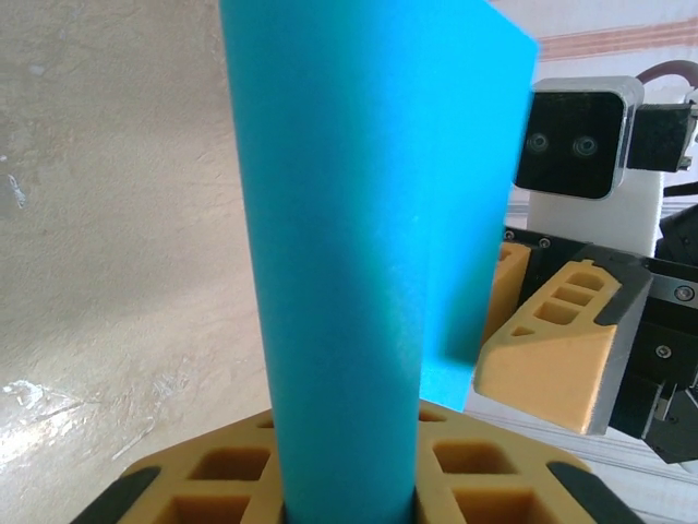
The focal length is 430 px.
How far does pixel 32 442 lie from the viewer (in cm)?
16.8

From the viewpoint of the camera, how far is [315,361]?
0.046m

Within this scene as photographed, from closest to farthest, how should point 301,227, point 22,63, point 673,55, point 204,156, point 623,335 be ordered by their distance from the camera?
point 301,227 → point 623,335 → point 22,63 → point 204,156 → point 673,55

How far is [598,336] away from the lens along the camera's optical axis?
0.373ft

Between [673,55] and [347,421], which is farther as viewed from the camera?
[673,55]

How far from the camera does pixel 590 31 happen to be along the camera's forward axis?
0.555 meters

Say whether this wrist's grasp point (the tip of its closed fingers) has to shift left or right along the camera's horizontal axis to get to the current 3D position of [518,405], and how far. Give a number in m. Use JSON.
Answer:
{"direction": "right", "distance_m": 0.049}

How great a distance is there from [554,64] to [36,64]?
61.6 cm

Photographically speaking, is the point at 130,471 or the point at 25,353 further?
the point at 25,353

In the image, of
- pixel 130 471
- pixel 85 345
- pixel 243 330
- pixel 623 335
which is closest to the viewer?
pixel 130 471

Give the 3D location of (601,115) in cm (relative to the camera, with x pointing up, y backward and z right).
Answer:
(5.1, -15.1, 9.2)

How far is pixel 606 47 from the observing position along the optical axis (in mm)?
552

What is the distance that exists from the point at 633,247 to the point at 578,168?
0.041 m

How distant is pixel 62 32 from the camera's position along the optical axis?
0.550 ft

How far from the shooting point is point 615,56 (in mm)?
551

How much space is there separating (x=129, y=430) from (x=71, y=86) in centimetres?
16.0

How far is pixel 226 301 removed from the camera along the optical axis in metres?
0.271

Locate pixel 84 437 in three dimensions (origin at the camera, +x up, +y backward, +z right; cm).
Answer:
(-8.0, -18.8, -11.6)

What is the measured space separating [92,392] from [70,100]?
4.97 inches

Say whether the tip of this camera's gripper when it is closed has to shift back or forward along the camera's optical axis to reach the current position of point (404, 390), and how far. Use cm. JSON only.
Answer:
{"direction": "back", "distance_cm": 4.4}

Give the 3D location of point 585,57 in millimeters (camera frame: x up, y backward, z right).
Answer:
(271, -565, 323)

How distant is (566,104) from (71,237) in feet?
0.669

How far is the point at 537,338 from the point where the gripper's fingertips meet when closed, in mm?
59

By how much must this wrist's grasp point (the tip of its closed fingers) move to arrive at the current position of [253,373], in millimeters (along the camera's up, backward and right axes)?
(-47, -209, -66)

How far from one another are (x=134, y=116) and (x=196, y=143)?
4.1cm

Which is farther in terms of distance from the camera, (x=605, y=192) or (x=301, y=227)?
(x=605, y=192)

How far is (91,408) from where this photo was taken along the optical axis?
0.190m
